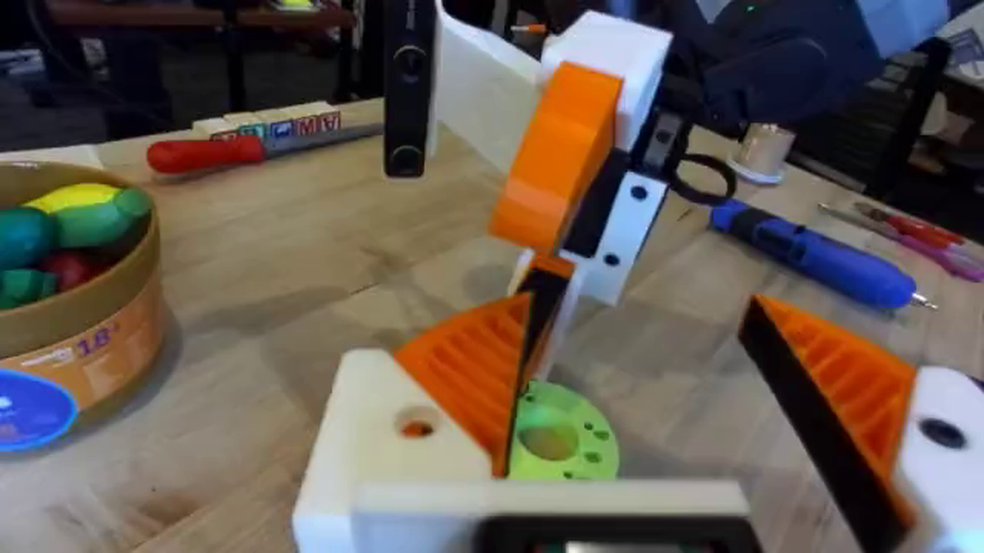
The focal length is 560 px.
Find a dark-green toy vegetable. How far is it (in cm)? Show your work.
Pixel: (23, 241)
Endpoints: (27, 208), (27, 264)
Apparent size = 264 − 208 = 56 px
Physical size ≈ 2.8 cm
Distance from the camera = focal length × physical size ÷ apparent size = 560 × 2.8 ÷ 56 = 28.0 cm
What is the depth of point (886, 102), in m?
1.51
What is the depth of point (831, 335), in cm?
13.9
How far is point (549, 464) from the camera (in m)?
0.32
